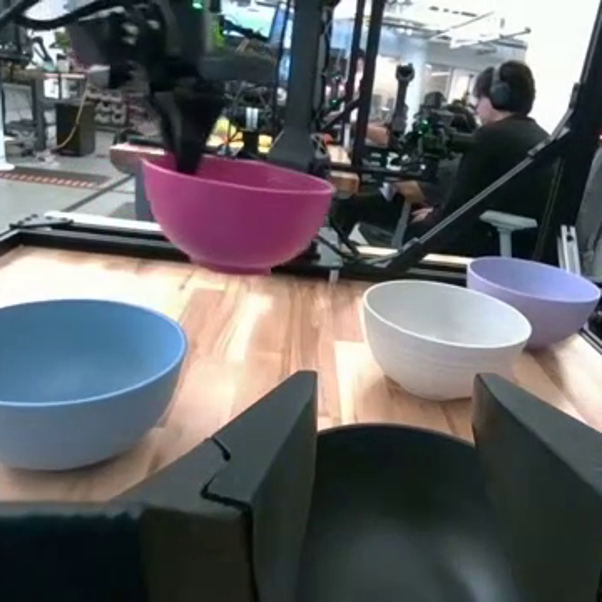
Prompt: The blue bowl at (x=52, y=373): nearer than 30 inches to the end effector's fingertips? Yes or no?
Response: yes

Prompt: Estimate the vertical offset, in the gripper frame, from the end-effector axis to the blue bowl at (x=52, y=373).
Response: 4.9 inches down

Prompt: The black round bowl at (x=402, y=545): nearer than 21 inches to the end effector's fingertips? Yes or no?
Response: yes

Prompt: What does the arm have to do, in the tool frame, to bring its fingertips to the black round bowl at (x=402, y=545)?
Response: 0.6 inches to the right, 6.7 inches down, 5.4 inches forward

